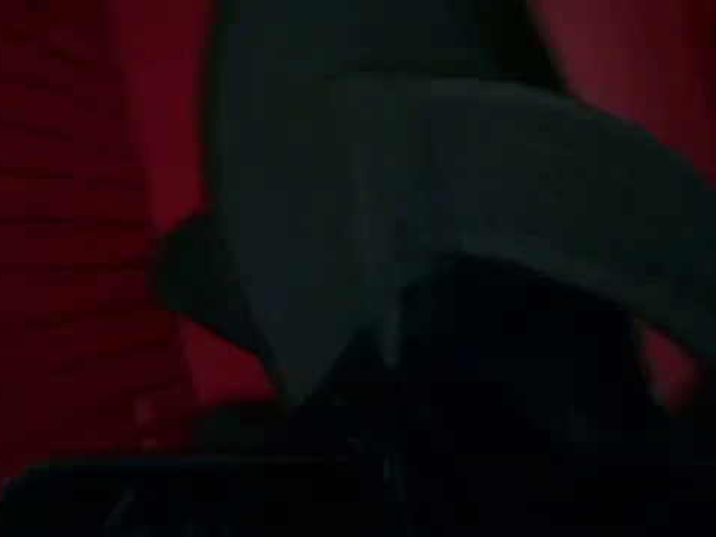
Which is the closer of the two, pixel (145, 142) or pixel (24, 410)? Pixel (24, 410) is closest.
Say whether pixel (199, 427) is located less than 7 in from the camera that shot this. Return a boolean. false
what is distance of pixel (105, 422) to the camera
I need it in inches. I'd say 12.7 in.
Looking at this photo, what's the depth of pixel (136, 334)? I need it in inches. 14.4 in, roughly.
